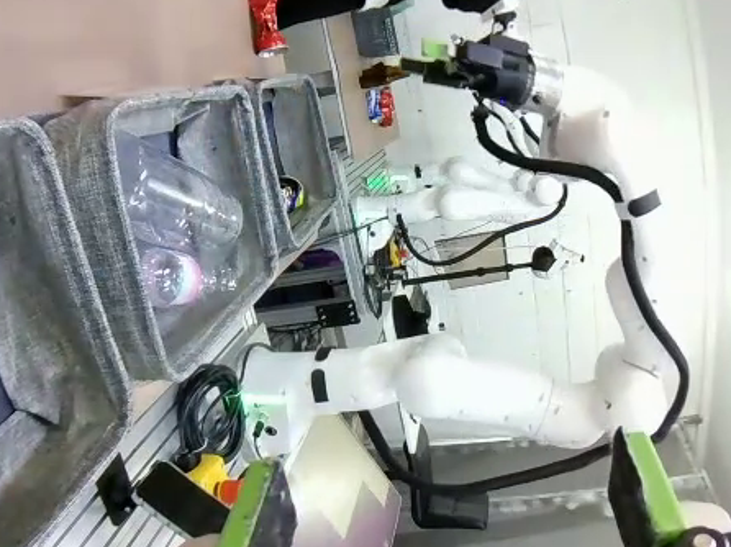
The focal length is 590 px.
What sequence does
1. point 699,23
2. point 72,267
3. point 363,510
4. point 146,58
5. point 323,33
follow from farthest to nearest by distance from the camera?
point 699,23 > point 323,33 > point 363,510 > point 146,58 > point 72,267

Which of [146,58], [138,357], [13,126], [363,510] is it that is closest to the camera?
[13,126]

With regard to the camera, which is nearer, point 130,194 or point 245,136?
point 130,194

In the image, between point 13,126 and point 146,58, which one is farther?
point 146,58

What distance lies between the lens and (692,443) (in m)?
3.55

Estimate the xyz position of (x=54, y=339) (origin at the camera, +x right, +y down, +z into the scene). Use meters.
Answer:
(-0.219, 0.045, 0.378)

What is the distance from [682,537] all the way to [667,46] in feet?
11.84

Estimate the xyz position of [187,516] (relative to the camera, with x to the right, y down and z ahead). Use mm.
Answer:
(-202, 277, 617)

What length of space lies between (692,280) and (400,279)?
2.05m

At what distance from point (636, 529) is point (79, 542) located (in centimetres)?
65.0

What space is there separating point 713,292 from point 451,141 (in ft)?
6.25

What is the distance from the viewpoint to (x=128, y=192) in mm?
532

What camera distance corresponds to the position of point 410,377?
918mm

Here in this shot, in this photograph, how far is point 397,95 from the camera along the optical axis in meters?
3.21

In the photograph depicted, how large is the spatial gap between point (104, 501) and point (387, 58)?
232.0 centimetres

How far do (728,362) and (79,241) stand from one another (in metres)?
3.77

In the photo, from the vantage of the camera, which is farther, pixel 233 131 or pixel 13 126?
pixel 233 131

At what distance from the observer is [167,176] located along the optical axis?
608 millimetres

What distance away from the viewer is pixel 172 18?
2.174 ft

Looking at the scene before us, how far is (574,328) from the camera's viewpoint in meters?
3.57

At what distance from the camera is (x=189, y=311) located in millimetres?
597

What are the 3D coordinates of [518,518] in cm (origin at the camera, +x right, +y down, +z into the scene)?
(93.1, 145.7, 327.5)

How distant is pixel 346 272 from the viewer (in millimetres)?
2118
